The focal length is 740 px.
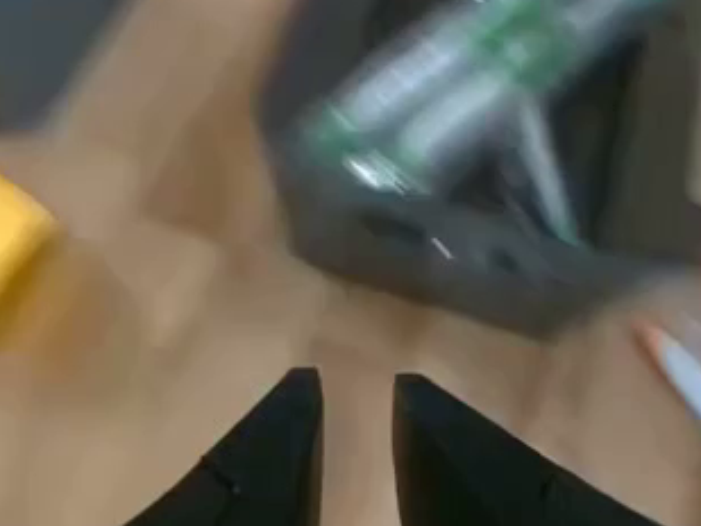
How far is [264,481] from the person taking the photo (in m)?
0.070

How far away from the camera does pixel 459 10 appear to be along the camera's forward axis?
10.33 inches

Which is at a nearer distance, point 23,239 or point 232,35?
point 23,239

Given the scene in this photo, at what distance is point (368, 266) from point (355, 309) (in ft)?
0.066

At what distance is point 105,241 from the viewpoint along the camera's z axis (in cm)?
28.0

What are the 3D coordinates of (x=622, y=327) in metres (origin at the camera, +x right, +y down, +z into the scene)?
(0.101, 0.024, 0.282)

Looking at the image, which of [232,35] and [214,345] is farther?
[232,35]

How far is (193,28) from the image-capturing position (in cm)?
32.5

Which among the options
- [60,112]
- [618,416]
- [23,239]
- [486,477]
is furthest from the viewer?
[60,112]

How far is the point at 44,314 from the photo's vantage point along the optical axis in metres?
0.265

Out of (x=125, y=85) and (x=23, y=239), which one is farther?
(x=125, y=85)

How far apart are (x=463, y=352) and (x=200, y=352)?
0.096 metres

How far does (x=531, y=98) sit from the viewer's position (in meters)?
0.271

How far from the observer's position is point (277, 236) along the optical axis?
0.287 m

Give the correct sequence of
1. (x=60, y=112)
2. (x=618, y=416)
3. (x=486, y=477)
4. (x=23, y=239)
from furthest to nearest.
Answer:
(x=60, y=112), (x=618, y=416), (x=23, y=239), (x=486, y=477)

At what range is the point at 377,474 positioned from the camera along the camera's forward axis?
25.2 centimetres

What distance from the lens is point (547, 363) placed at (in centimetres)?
27.4

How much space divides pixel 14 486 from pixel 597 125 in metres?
0.265

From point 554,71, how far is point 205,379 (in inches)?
6.67

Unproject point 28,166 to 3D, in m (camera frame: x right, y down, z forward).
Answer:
(-0.131, -0.039, 0.290)

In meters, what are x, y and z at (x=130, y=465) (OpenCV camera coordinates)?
(-0.076, 0.070, 0.245)

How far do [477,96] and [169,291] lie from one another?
0.131 m

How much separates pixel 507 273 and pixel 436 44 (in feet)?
0.269
